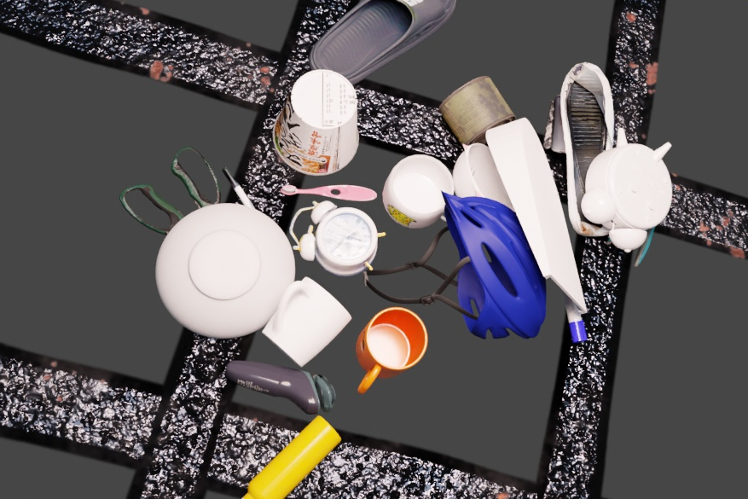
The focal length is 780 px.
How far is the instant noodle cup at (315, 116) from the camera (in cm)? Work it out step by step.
Edge pixels: (315, 69), (315, 176)
Physical size ≈ 14.6 cm
Apparent size = 176 - 69 = 107 px
Depth = focal length · physical size / apparent size = 780 · 14.6 / 107 = 106.4 cm
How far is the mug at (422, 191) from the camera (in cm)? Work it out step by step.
Edge pixels: (418, 154), (418, 229)
Physical size ≈ 10.5 cm
Apparent size = 229 - 154 = 75 px
Depth = focal length · physical size / apparent size = 780 · 10.5 / 75 = 109.2 cm
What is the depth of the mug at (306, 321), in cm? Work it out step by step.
Edge pixels: (329, 292), (279, 348)
Physical size ≈ 9.5 cm
Apparent size = √((329 - 279)² + (348 - 292)²) = 75 px
Depth = focal length · physical size / apparent size = 780 · 9.5 / 75 = 98.8 cm
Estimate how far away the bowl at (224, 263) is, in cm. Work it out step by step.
Edge pixels: (155, 271), (294, 271)
Physical size ≈ 17.8 cm
Apparent size = 294 - 155 = 139 px
Depth = focal length · physical size / apparent size = 780 · 17.8 / 139 = 99.9 cm
